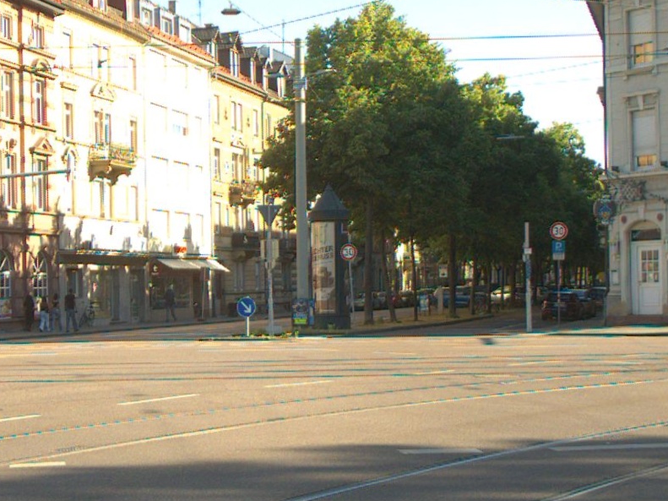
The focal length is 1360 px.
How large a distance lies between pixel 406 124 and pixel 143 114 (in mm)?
22989

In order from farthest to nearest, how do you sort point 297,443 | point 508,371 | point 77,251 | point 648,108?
1. point 77,251
2. point 648,108
3. point 508,371
4. point 297,443

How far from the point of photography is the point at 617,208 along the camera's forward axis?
48.3 m

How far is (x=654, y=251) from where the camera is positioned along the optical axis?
5066cm

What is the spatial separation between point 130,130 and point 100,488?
2554 inches

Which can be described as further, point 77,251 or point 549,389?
point 77,251

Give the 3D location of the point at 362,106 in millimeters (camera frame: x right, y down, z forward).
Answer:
(1115, -5432, 54519)

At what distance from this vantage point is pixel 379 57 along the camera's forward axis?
56.9 m

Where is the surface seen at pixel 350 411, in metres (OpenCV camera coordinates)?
(0.18, 1.73, 15.42)

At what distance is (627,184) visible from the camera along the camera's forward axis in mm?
48007

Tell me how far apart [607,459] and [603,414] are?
3.44 m

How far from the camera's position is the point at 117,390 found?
1859cm

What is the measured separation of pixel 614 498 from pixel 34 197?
5491 centimetres

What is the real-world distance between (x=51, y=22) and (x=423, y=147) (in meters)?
19.4

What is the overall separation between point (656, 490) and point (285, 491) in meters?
2.55

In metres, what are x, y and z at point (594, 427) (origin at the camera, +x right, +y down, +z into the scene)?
(2.48, 1.63, 13.44)

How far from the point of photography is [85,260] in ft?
220

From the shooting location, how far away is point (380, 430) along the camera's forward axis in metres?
13.4

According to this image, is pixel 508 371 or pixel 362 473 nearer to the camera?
pixel 362 473

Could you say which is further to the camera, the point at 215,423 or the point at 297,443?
the point at 215,423

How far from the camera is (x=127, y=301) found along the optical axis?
72.0m

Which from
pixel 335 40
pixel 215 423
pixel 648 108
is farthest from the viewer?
pixel 335 40

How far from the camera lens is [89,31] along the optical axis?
68.5 m
